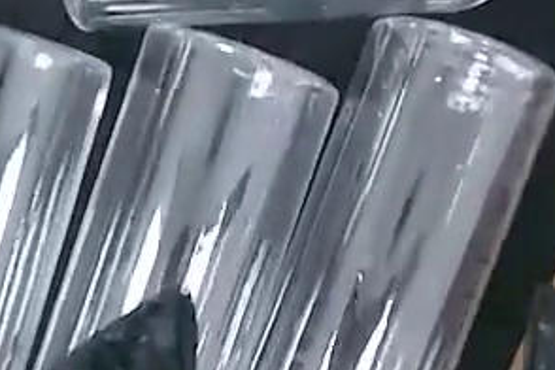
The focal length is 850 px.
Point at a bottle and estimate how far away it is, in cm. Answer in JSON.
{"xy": [438, 129], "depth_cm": 17.4}
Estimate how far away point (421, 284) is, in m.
0.18
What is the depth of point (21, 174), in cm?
17.3
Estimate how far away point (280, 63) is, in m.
0.18
